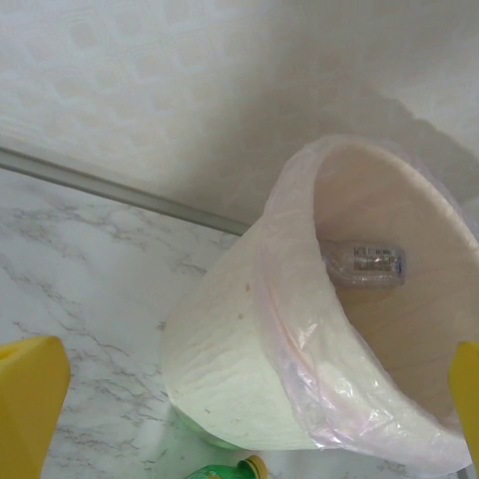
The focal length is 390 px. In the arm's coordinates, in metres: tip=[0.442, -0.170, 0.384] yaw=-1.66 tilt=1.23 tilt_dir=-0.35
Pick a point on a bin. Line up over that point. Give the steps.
Bin: pixel (237, 349)
Going straight down, the gripper lands at: (15, 471)
Offset right in the picture: about 0.112 m
Offset up in the picture: about 0.082 m
Picture right, in the arm's axes = (cos(yaw), sin(yaw)) = (cos(-1.66), sin(-1.66)) = (-0.089, -0.996)
Picture up, in the arm's axes = (-sin(yaw), cos(yaw)) = (0.996, -0.089)
Move = offset right * picture right + offset up * picture up = 0.112 * (-0.089, -0.996) + 0.082 * (0.996, -0.089) = (0.072, -0.119) m
Goal = tip + move = (0.442, -0.170) + (0.072, -0.119) = (0.514, -0.289) m
Distance to move = sqrt(0.072^2 + (-0.119)^2) = 0.139 m
Already lined up (within 0.02 m)? 0.139 >= 0.02, so no
